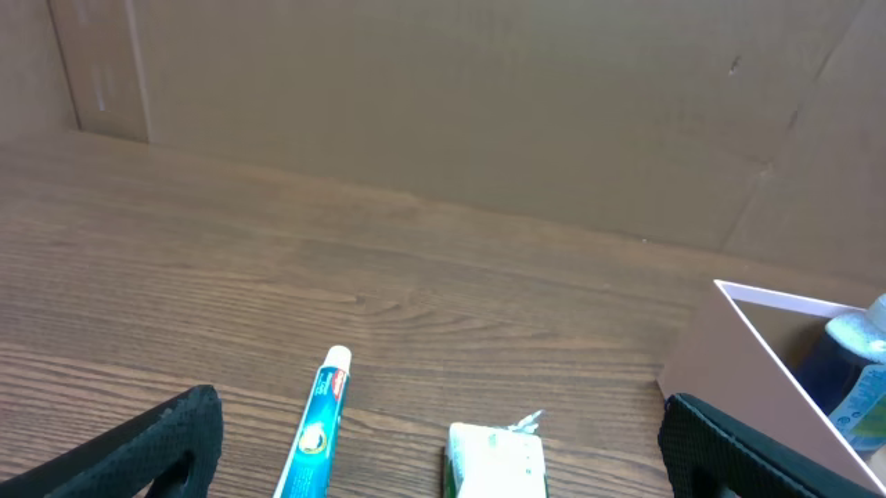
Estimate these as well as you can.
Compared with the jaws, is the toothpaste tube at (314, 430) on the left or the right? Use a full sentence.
With the gripper as reference, the toothpaste tube at (314, 430) sits to the left.
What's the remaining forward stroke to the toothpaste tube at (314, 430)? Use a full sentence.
The toothpaste tube at (314, 430) lies ahead of the gripper tips, along the gripper axis, by 11.5 cm.
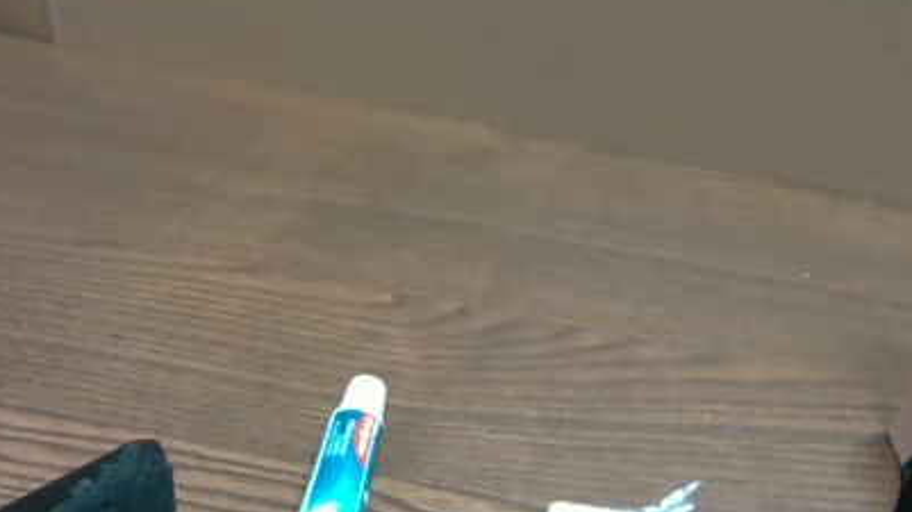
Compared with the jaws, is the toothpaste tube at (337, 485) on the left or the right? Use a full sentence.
With the gripper as reference, the toothpaste tube at (337, 485) sits to the left.
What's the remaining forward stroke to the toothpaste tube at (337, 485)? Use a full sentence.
The toothpaste tube at (337, 485) lies ahead of the gripper tips, along the gripper axis, by 12.7 cm.
